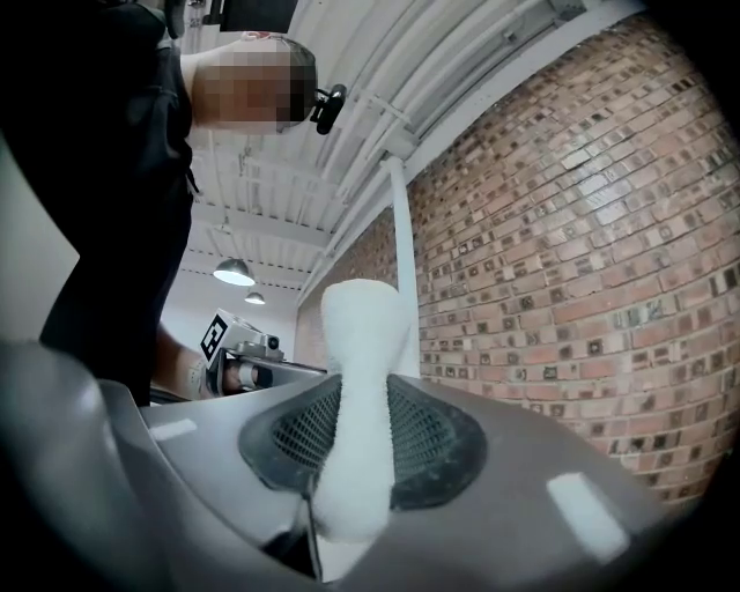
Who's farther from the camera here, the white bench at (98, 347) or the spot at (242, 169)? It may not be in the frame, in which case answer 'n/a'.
n/a
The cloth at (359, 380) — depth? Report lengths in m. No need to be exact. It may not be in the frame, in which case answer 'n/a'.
0.10
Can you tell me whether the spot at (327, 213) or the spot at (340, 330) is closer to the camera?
spot at (340, 330)
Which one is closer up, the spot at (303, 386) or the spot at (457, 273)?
spot at (303, 386)
